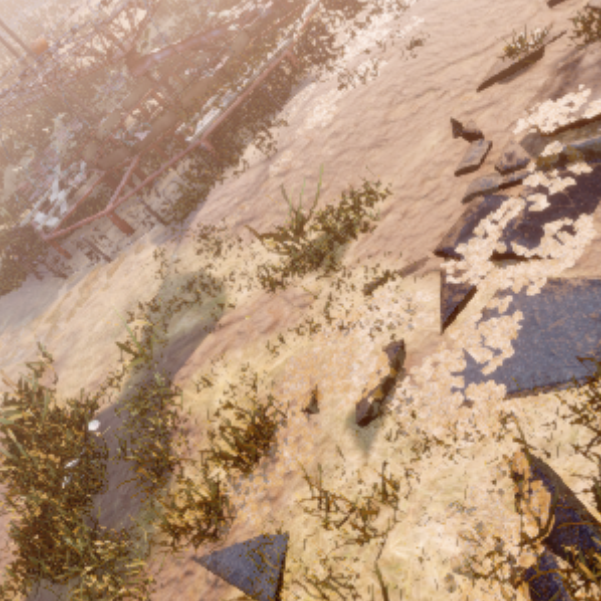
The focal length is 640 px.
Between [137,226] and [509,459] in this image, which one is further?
[137,226]

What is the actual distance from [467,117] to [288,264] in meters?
3.89

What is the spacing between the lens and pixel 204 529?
7.42 meters

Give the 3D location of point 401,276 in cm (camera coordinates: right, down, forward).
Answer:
(137, -31, 849)

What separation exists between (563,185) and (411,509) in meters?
4.50

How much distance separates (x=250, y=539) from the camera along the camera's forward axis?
23.3 feet

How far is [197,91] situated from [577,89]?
11863mm

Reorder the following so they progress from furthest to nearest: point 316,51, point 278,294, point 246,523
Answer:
point 316,51 → point 278,294 → point 246,523

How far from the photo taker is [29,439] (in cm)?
1202

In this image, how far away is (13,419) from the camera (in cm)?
1227

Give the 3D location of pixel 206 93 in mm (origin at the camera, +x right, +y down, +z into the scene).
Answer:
(-2498, -5661, 18316)

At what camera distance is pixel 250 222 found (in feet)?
42.2

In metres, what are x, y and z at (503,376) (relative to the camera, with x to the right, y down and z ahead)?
(2.16, 0.82, 6.59)

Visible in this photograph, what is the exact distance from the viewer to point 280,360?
9.00 meters

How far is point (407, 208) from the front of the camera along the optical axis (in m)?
10.0

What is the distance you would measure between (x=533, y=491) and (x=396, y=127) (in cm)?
829

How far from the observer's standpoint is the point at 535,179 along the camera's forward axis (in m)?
8.12

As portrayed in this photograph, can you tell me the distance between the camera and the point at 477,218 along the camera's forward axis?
8.57 m

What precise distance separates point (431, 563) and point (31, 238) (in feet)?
69.9

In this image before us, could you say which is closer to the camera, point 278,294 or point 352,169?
point 278,294

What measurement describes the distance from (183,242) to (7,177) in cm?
2294

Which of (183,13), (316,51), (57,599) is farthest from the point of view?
(183,13)

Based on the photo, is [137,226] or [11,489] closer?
[11,489]
